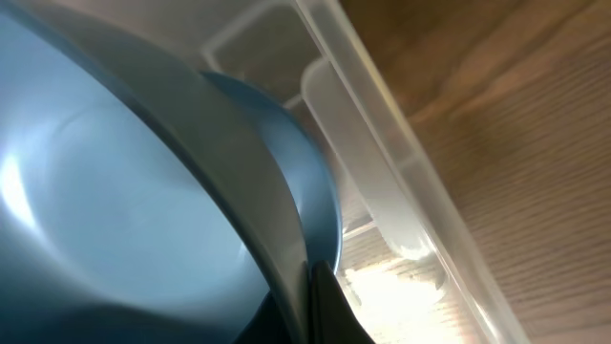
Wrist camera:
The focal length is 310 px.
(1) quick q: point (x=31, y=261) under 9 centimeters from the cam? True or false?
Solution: false
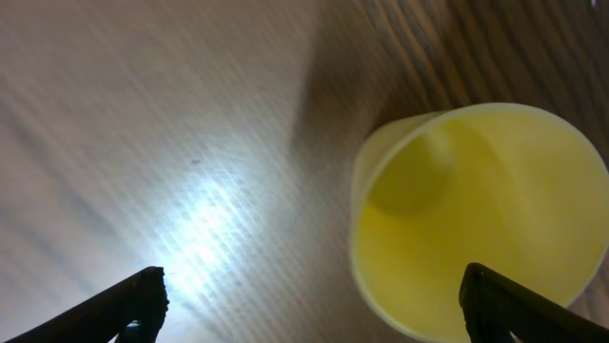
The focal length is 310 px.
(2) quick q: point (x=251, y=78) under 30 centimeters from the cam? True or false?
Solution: true
